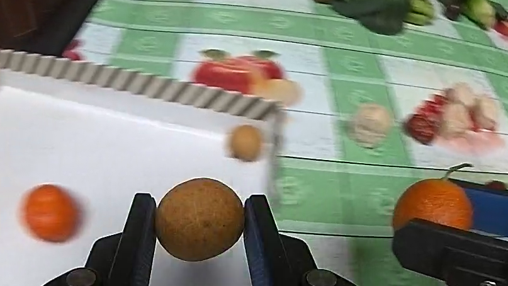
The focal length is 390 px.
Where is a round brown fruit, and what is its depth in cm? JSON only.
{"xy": [198, 218], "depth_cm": 10.5}
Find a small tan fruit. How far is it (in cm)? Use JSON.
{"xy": [244, 142], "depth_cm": 24.8}
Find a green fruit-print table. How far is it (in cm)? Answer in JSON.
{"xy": [298, 31], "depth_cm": 37.8}
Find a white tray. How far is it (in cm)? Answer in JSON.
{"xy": [102, 88], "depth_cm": 27.2}
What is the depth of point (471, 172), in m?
0.251
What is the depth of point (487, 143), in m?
0.271
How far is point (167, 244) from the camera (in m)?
0.108
